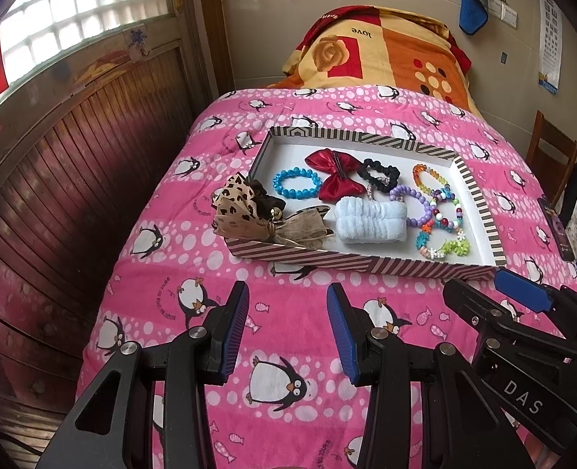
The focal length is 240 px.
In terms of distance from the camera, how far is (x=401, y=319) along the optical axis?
0.626 feet

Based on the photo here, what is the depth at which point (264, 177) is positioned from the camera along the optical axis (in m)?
0.300

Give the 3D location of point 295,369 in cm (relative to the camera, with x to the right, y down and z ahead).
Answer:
(0.6, 11.1, 17.2)

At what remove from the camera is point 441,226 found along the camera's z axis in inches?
9.62

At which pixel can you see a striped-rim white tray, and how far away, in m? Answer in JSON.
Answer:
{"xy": [366, 262], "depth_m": 0.201}

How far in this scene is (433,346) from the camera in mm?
170

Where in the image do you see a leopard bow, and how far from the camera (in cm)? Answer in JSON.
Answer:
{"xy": [248, 213], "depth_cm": 20.9}

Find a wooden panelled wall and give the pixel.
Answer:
[60,155]

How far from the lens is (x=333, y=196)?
0.880ft

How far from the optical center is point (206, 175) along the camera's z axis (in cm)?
30.9

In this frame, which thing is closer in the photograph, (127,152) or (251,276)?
(251,276)

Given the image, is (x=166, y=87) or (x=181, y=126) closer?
(x=166, y=87)

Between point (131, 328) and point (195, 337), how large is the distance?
18.2cm

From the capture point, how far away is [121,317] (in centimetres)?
19.5

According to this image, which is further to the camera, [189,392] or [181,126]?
[181,126]

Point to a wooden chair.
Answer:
(550, 155)

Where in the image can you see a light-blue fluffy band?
(370, 222)

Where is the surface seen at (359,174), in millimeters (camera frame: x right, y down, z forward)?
(95, -79, 297)

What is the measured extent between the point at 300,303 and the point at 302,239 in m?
0.059

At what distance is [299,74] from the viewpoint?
503 millimetres

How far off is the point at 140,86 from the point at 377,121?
466mm

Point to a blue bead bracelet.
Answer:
(295, 182)

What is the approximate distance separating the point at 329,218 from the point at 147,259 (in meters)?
0.214
